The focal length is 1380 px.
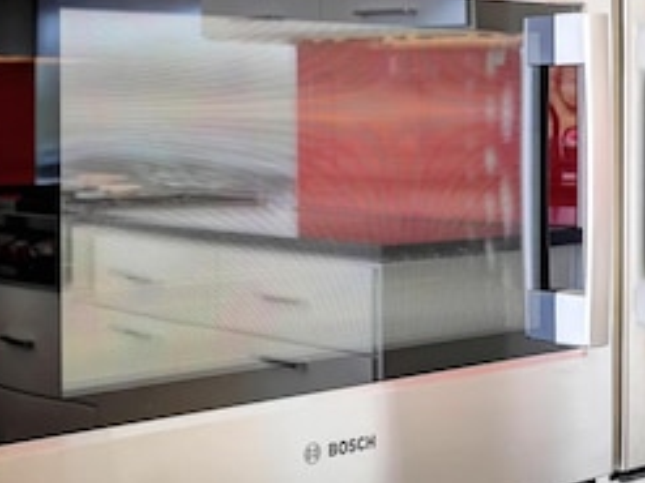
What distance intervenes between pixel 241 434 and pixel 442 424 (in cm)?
22

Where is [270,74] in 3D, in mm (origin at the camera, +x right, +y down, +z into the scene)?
(-42, -136, 1130)

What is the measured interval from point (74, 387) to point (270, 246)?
0.20m

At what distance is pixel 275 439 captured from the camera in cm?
116

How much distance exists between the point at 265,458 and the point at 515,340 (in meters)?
0.31

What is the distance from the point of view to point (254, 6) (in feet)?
3.67

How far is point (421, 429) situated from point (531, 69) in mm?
358

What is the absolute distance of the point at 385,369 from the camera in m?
1.24

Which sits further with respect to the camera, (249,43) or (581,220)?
(581,220)

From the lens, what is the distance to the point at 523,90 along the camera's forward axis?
132 cm

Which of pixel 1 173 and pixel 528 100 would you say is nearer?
pixel 1 173

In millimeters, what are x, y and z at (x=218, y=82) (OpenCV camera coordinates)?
(-82, -126, 1100)

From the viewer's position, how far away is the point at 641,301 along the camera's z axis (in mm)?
1421

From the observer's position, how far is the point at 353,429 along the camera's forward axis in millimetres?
1213

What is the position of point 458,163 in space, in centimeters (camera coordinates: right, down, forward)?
(13, -7, 128)

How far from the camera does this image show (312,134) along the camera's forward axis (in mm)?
1162

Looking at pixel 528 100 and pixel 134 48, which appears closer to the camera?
pixel 134 48

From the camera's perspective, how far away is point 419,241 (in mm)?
1258

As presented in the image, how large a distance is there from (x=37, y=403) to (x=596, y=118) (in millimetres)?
591

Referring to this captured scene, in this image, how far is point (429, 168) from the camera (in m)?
1.26

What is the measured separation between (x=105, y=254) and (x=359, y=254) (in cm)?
25
